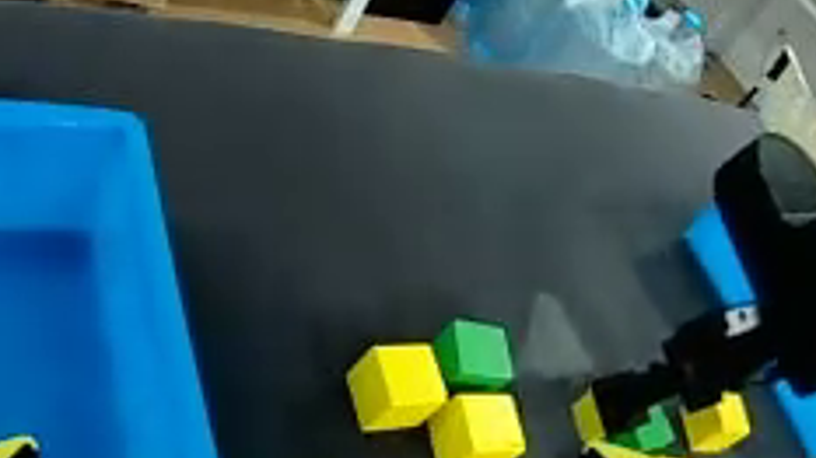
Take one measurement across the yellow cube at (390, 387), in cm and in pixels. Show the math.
Real size ≈ 3.9 cm
Edge pixels: (352, 393), (439, 380)
Apparent size = √((439 - 352)² + (393 - 380)²) = 88 px
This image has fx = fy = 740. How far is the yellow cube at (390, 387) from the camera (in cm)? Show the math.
Distance = focal length · real size / apparent size = 740 · 3.9 / 88 = 32.8 cm
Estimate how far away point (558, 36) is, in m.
1.817
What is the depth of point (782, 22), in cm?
247.6
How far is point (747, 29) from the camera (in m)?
2.632
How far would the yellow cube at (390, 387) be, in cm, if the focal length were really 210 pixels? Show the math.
Distance = focal length · real size / apparent size = 210 · 3.9 / 88 = 9.3 cm
